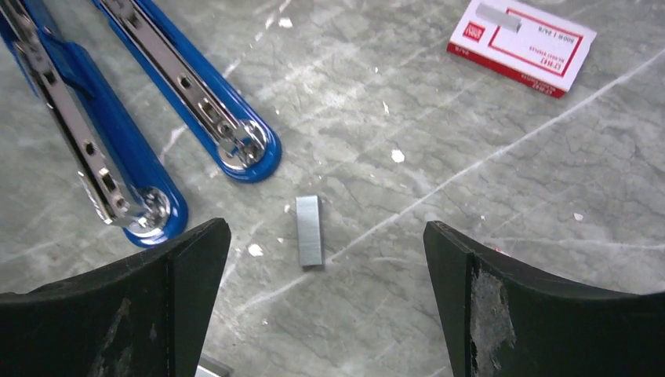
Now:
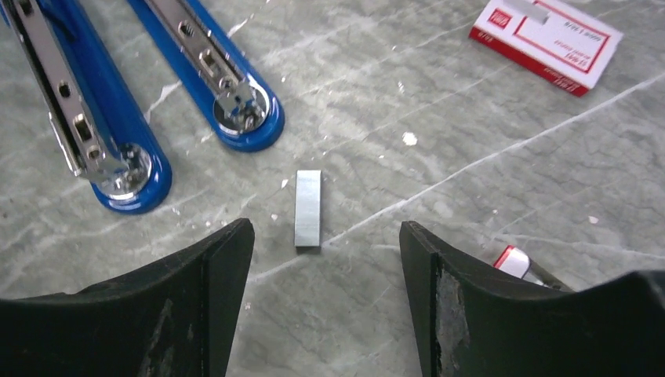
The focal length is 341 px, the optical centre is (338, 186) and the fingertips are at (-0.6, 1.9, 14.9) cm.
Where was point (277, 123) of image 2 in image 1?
[275, 154]
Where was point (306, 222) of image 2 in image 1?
[308, 243]
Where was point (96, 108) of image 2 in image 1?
[117, 159]
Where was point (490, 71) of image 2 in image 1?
[470, 81]
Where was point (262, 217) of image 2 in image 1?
[270, 241]
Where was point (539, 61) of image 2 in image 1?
[514, 69]
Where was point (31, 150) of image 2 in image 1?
[69, 199]
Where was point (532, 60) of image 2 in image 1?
[508, 69]
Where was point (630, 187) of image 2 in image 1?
[614, 181]
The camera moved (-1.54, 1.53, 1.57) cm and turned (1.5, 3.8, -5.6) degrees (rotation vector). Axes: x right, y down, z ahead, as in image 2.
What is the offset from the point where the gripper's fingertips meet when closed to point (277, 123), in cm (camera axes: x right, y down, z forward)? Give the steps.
In image 1: (275, 154)
Lens distortion: small
Corrected for the turn = (275, 154) rotated by (-1.5, -3.8, 5.6) degrees = (255, 155)
Parallax in y = 155 − 123 = 32 px
Pixels from centre = 155 − 186 = -31 px
Depth = (focal length × move down − pixels from centre × move ahead) ÷ parallax = (341 × 1.53 − (-31) × 1.57) ÷ 32 = (521.73 − (-48.67)) ÷ 32 = 570.4 ÷ 32 = 17.8 cm
Right of the camera = (x − centre x) × depth ÷ focal length = (277 − 338) × 17.8 ÷ 341 = -3.2 cm
Down from the camera = (y − centre y) × depth ÷ focal length = (123 − 186) × 17.8 ÷ 341 = -3.3 cm
Offset = (right, down, depth) − fingertips = (-3.2, -3.3, 17.8) − (-0.6, 1.9, 14.9) = (-2.6, -5.2, 2.9) cm
Between the fingers? no
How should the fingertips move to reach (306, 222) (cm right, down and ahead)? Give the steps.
In image 1: (308, 243)
Lens distortion: small
Corrected for the turn = (308, 243) rotated by (-1.5, -3.8, 5.6) degrees = (279, 248)
Parallax in x = 279 − 306 = -27 px
Pixels from centre = 279 − 338 = -59 px
Depth = (focal length × move right − pixels from centre × move ahead) ÷ parallax = (341 × (-1.54) − (-59) × 1.57) ÷ (-27) = (-525.14 − (-92.63)) ÷ (-27) = -432.51 ÷ (-27) = 16.0 cm
Right of the camera = (x − centre x) × depth ÷ focal length = (306 − 338) × 16.0 ÷ 341 = -1.5 cm
Down from the camera = (y − centre y) × depth ÷ focal length = (222 − 186) × 16.0 ÷ 341 = 1.7 cm
Offset = (right, down, depth) − fingertips = (-1.5, 1.7, 16.0) − (-0.6, 1.9, 14.9) = (-0.9, -0.2, 1.1) cm
Between the fingers? maybe
